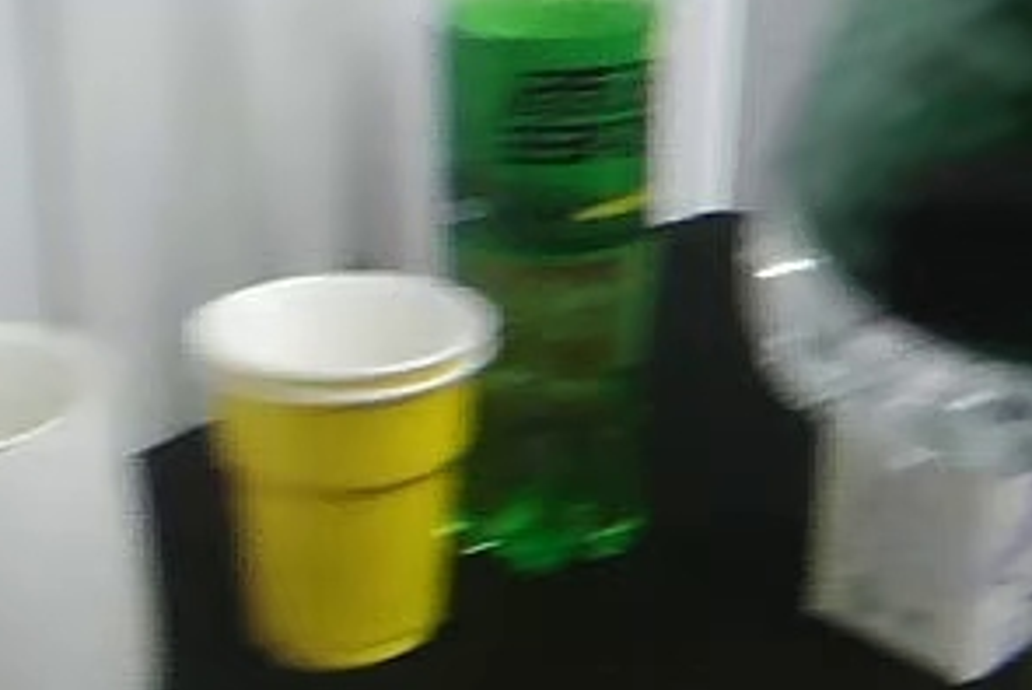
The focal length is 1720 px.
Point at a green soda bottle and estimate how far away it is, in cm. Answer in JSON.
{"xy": [550, 1], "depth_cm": 43.5}
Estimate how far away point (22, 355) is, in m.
0.414
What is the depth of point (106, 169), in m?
0.529
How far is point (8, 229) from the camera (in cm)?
50.3
